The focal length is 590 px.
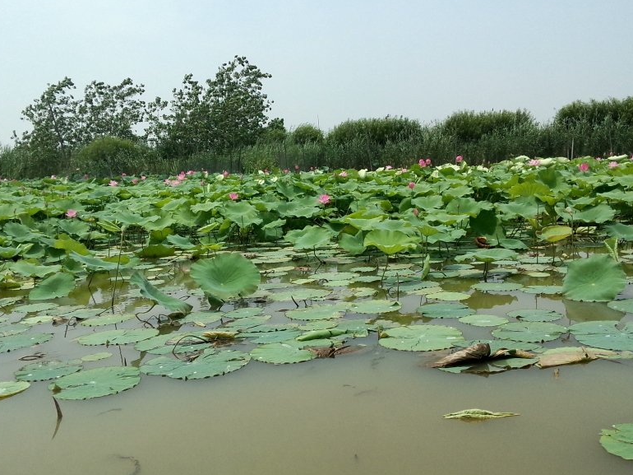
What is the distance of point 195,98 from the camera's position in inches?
732

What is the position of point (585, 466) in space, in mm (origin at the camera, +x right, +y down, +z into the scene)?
(450, 382, 980)

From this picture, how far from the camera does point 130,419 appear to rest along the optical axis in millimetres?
1270

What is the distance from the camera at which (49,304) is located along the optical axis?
8.07 ft

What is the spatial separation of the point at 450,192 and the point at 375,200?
2.48 feet

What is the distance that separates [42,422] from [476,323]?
121 centimetres

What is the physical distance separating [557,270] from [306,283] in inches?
44.2

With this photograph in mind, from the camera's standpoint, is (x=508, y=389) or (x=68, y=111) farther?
(x=68, y=111)

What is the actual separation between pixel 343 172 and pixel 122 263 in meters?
3.96

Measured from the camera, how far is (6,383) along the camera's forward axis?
4.97ft

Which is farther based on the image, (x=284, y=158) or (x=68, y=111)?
(x=68, y=111)

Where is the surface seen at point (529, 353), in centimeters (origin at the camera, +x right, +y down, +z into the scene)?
(54, 30, 149)

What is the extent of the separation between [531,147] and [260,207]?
10.0m

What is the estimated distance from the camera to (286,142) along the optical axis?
14902 mm

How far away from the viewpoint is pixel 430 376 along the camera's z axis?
4.64 ft

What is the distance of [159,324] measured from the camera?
2.03m

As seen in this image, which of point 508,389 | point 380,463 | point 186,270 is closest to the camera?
point 380,463

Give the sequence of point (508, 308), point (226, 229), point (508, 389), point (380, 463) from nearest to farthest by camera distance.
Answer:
1. point (380, 463)
2. point (508, 389)
3. point (508, 308)
4. point (226, 229)

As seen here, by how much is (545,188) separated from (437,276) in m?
1.07

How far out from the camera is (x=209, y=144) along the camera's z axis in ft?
59.8

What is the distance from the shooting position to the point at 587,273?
2.03 meters

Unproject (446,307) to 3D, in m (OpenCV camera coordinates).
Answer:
(0.45, 0.24, 2.02)
